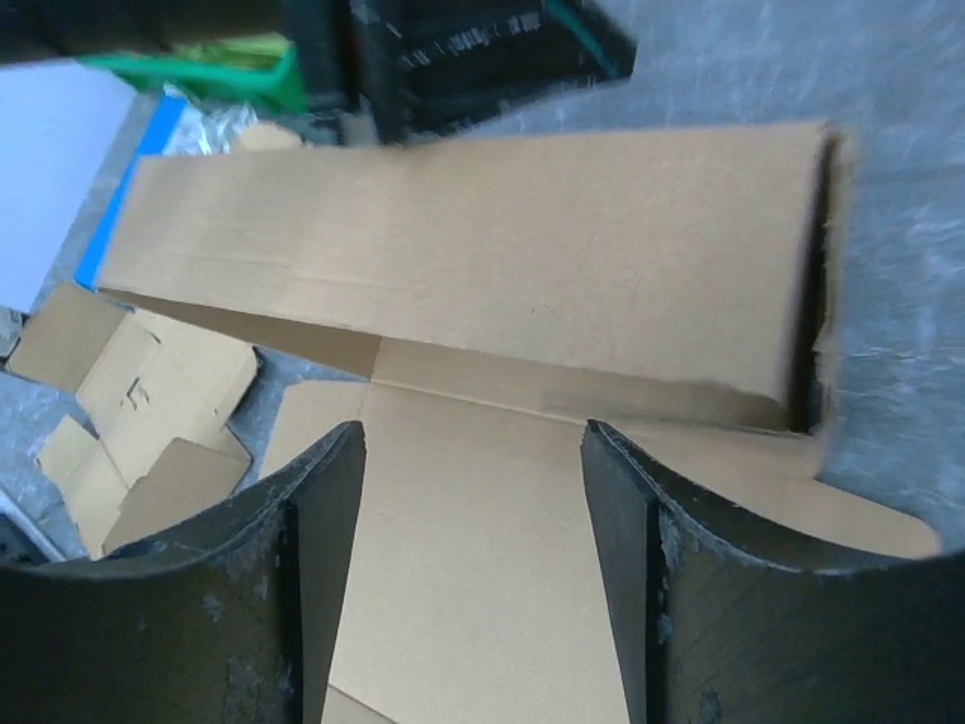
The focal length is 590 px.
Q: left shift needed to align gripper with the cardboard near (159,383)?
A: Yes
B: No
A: A
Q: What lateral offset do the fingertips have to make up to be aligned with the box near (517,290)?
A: 12 millimetres right.
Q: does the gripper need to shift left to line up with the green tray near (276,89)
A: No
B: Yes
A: B
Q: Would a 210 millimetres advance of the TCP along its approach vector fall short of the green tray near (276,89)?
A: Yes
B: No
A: A
